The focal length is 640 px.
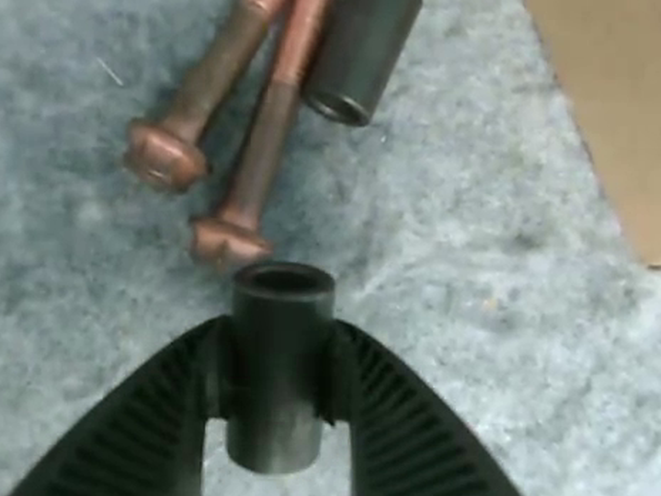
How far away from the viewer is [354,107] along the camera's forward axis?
0.485ft

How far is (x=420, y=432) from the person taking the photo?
0.317 feet

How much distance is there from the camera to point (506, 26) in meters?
0.17

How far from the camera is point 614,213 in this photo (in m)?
0.18

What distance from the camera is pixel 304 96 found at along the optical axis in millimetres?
152

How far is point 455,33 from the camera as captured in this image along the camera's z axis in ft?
0.56

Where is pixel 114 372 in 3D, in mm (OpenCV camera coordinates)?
(-49, 28, 145)

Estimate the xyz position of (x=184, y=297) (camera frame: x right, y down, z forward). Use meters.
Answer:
(-0.034, 0.011, 0.150)

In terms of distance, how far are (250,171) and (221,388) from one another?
0.167 ft

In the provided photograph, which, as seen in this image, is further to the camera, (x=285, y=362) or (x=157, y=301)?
(x=157, y=301)

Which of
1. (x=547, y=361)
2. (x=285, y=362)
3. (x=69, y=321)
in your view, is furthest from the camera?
(x=547, y=361)

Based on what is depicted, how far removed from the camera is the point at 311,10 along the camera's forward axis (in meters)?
0.15

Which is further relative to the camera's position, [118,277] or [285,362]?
[118,277]

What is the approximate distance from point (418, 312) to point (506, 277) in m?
0.03

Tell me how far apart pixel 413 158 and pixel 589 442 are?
0.287 feet

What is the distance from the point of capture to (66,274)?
0.470ft

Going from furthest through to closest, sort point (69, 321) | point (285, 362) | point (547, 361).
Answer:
point (547, 361) → point (69, 321) → point (285, 362)

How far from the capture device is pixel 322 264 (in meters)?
0.16

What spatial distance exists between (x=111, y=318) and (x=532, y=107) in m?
0.12

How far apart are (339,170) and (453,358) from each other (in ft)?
0.18

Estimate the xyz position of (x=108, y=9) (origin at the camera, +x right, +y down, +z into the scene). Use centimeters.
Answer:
(-5.2, -5.6, 14.8)

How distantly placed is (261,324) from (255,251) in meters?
0.03

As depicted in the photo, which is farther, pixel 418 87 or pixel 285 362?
pixel 418 87
